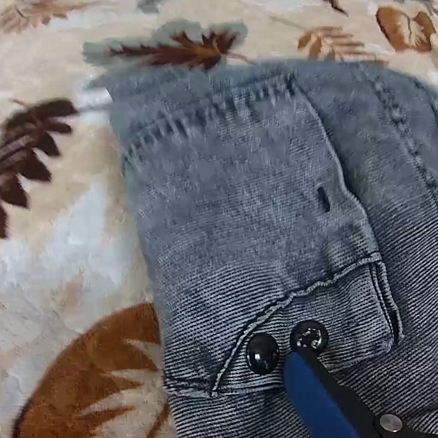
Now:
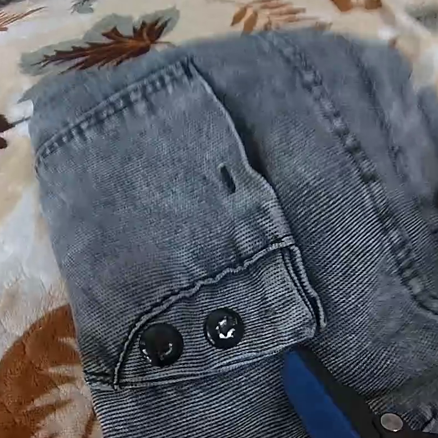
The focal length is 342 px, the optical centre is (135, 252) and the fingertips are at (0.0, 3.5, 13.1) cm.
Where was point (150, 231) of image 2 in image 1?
[250, 238]
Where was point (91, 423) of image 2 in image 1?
[154, 432]
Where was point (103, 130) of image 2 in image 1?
[204, 130]
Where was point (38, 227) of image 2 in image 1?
[107, 222]
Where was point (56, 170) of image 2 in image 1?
[154, 163]
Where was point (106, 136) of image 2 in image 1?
[208, 136]
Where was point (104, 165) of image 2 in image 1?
[206, 165]
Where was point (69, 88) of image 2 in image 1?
[159, 81]
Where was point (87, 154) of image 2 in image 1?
[188, 151]
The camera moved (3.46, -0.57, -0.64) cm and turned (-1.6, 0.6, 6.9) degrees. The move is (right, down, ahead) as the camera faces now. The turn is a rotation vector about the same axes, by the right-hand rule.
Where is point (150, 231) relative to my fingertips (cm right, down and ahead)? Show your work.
Same point in image 1: (250, 238)
Lens distortion: small
Without the rotation = (250, 238) rotated by (1.6, -0.6, -6.9) degrees = (243, 215)
Shift in x = 243 - 150 = 93 px
Pixels from centre = 243 - 135 = 108 px
Depth = (focal length · move right - pixels from centre · move ahead) / shift = (342 · 3.46 - 108 · (-0.64)) / 93 = (1183.32 - (-69.12)) / 93 = 1252.44 / 93 = 13.5 cm
Right of the camera = (x - centre x) · depth / focal length = (150 - 135) · 13.5 / 342 = 0.6 cm
Down from the camera = (y - centre y) · depth / focal length = (231 - 252) · 13.5 / 342 = -0.8 cm
From the fingertips = (right, down, depth) - fingertips = (0.6, -0.8, 13.5) - (0.0, 3.5, 13.1) = (0.6, -4.3, 0.4) cm
Would closing now pinch that exact spot? no
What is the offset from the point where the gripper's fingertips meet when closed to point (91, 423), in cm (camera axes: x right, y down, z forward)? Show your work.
Same point in image 1: (154, 432)
Lens distortion: too large to triangulate
Depth ≈ 13.6 cm
Right of the camera ≈ -1.9 cm
Down from the camera ≈ 7.5 cm
From the fingertips = (right, down, depth) - fingertips = (-1.9, 7.5, 13.6) - (0.0, 3.5, 13.1) = (-1.9, 4.0, 0.5) cm
Would closing now pinch that exact spot? no
